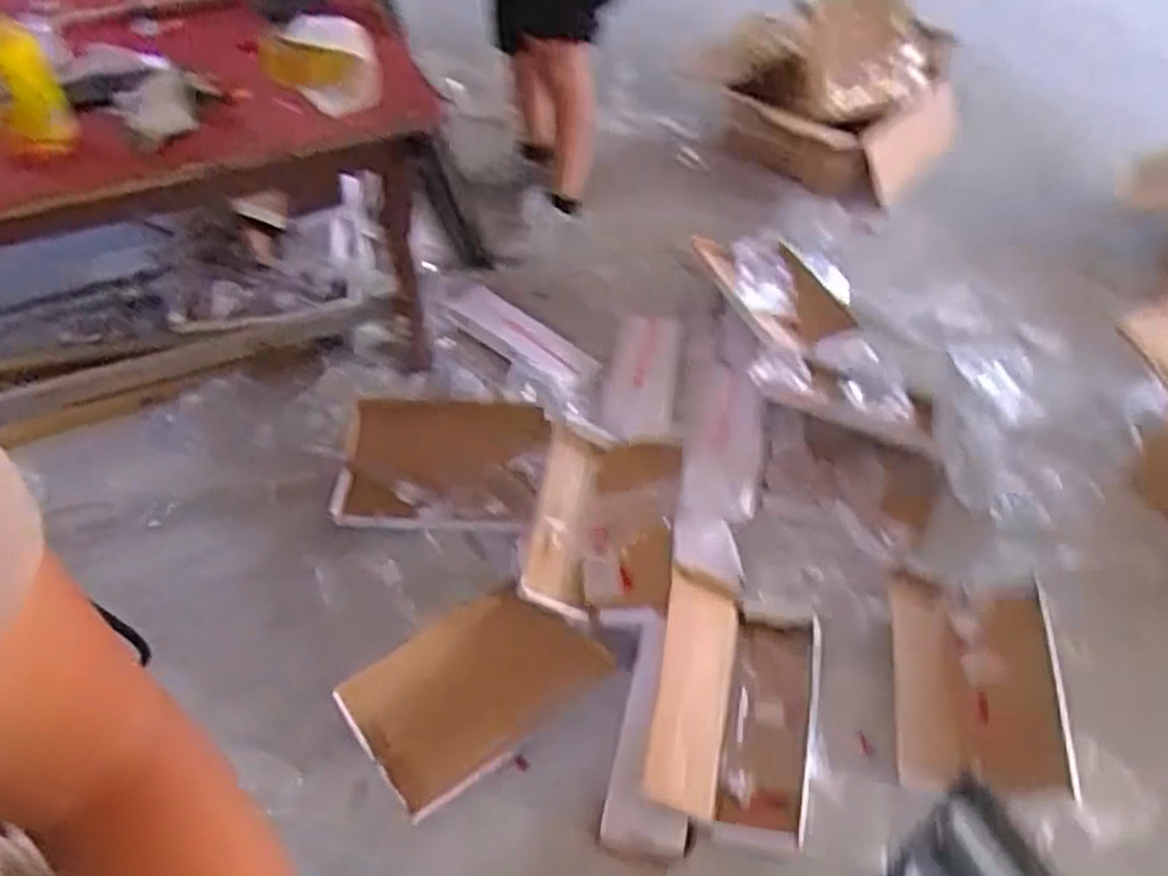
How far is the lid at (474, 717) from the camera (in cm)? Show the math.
Edge pixels: (387, 781), (594, 637)
Actual span ≈ 40.9 cm
Apparent span = √((594 - 387)² + (781 - 637)²) = 252 px
Focal length ≈ 900 px
Depth = focal length × actual span / apparent span = 900 × 40.9 / 252 = 146.1 cm
